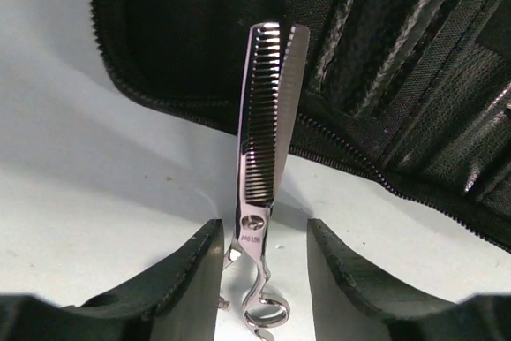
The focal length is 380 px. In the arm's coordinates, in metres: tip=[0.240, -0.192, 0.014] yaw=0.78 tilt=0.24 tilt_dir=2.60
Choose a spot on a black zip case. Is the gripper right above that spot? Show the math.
Black zip case: pixel (469, 103)
Going straight down, the gripper lands at: (264, 227)
Gap right in the image ≈ 0.061 m
Gap up in the image ≈ 0.057 m
Image right, in the arm's axes = (cos(yaw), sin(yaw)) = (cos(0.78), sin(0.78)) = (0.711, 0.703)
Image up, in the arm's axes = (-sin(yaw), cos(yaw)) = (-0.703, 0.711)
Move = gap right × image right + gap up × image up = 0.061 × (0.711, 0.703) + 0.057 × (-0.703, 0.711) = (0.003, 0.083) m
Goal = tip + move = (0.240, -0.192) + (0.003, 0.083) = (0.243, -0.109) m
Length of the move = √(0.003² + 0.083²) = 0.083 m
Lined up (within 0.02 m)? 0.083 ≥ 0.02, so no
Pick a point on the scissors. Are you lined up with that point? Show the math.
Scissors: pixel (280, 39)
Going straight down, the gripper lands at: (264, 227)
Gap right in the image ≈ 0.007 m
Gap up in the image ≈ 0.076 m
Image right, in the arm's axes = (cos(yaw), sin(yaw)) = (cos(0.78), sin(0.78)) = (0.711, 0.703)
Image up, in the arm's axes = (-sin(yaw), cos(yaw)) = (-0.703, 0.711)
Move = gap right × image right + gap up × image up = 0.007 × (0.711, 0.703) + 0.076 × (-0.703, 0.711) = (-0.048, 0.059) m
Goal = tip + move = (0.240, -0.192) + (-0.048, 0.059) = (0.192, -0.133) m
Length of the move = √((-0.048)² + 0.059²) = 0.076 m
Lined up (within 0.02 m)? 0.076 ≥ 0.02, so no
